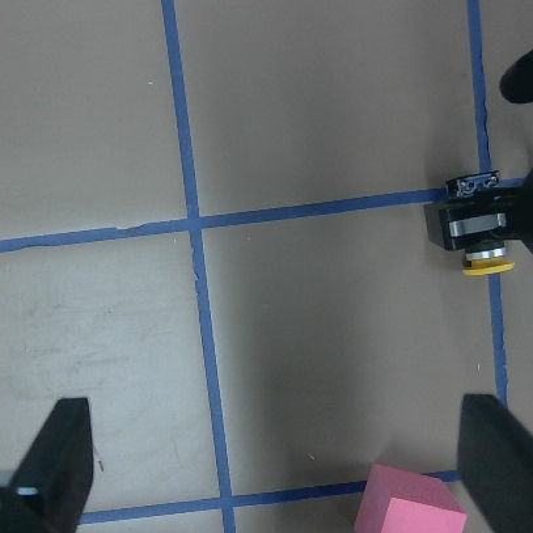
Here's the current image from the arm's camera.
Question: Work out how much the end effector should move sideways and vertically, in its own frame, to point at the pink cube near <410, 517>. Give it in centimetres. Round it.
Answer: 12 cm to the right, then 21 cm down

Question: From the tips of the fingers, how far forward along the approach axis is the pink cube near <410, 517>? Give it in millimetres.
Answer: 259 mm

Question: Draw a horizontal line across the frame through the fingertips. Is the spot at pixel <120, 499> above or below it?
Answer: below

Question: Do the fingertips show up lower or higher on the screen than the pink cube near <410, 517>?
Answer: higher

